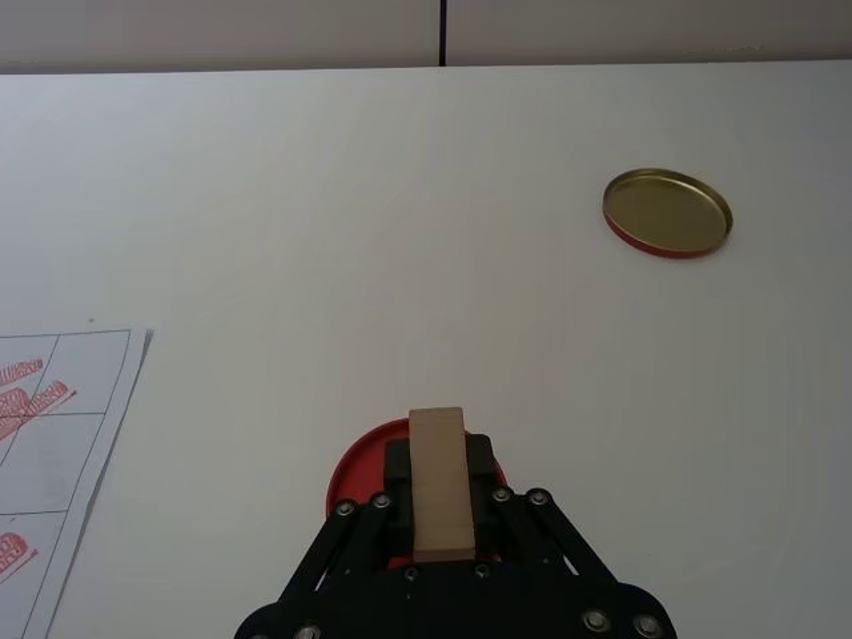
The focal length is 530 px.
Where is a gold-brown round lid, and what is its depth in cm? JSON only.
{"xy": [666, 212], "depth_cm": 26.8}
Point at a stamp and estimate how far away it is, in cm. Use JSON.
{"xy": [439, 483], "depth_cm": 15.3}
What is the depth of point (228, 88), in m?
0.336
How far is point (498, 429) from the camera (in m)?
0.203
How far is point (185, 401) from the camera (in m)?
0.214
